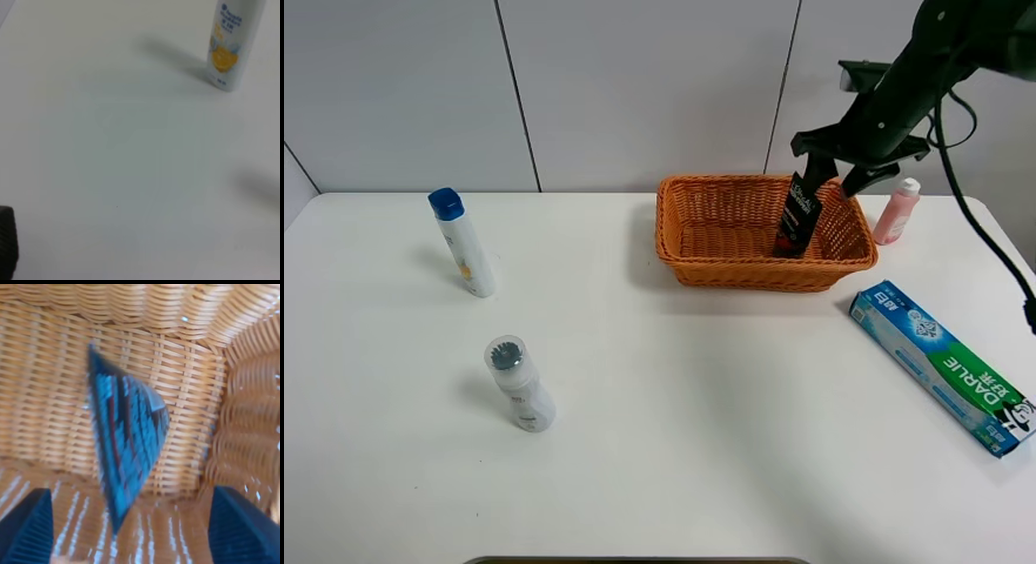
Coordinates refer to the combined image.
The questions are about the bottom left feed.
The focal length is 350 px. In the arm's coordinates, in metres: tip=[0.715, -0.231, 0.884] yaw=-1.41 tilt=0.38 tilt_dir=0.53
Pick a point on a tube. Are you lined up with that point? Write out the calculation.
Tube: at (127, 441)
Spot straight below the gripper: (147, 484)
Error right in the image ≈ -0.008 m
Error up in the image ≈ 0.023 m
Image right, in the arm's axes = (cos(yaw), sin(yaw)) = (cos(-1.41), sin(-1.41)) = (0.160, -0.987)
Image up, in the arm's axes = (-sin(yaw), cos(yaw)) = (0.987, 0.160)
Move = error right · image right + error up · image up = -0.008 · (0.160, -0.987) + 0.023 · (0.987, 0.160) = (0.021, 0.012) m
Target = tip + move = (0.715, -0.231) + (0.021, 0.012) = (0.736, -0.219) m
Length of the move = √(0.021² + 0.012²) = 0.024 m
Lined up (within 0.02 m)? 0.024 ≥ 0.02, so no
